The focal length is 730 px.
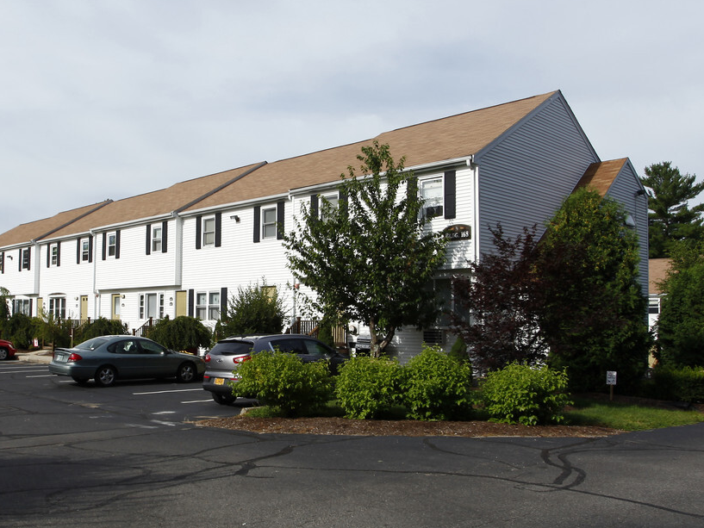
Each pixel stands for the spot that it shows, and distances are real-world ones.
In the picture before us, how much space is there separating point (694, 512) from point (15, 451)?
8610mm

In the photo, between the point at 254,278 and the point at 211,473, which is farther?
the point at 254,278

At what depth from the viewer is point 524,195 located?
23742mm

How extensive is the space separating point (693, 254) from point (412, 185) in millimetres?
22527

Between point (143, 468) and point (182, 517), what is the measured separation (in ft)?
8.06

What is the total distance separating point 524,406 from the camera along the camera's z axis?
1320 cm

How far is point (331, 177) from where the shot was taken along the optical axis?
25942 millimetres

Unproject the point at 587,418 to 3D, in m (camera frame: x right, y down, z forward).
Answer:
(4.72, 3.09, 15.01)

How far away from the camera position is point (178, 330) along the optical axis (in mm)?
28106

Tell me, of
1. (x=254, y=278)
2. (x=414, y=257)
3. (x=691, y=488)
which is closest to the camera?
(x=691, y=488)

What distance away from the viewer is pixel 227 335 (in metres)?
25.6

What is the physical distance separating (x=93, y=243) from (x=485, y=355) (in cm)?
2835

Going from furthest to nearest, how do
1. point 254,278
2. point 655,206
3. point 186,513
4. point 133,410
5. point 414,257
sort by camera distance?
1. point 655,206
2. point 254,278
3. point 414,257
4. point 133,410
5. point 186,513

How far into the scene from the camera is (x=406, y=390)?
13.7 meters

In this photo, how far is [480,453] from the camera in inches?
412

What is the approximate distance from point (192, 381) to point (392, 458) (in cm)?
1351

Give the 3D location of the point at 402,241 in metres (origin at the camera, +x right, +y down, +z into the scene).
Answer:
(1.42, -0.63, 20.58)

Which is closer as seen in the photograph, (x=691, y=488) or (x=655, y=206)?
(x=691, y=488)

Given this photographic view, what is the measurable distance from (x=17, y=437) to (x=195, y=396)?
7.02 meters

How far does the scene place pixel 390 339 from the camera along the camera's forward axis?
22.0m

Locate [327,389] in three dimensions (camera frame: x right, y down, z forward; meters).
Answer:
(-0.47, 2.43, 14.28)

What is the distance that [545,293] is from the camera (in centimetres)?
1627

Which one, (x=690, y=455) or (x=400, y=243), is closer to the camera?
(x=690, y=455)
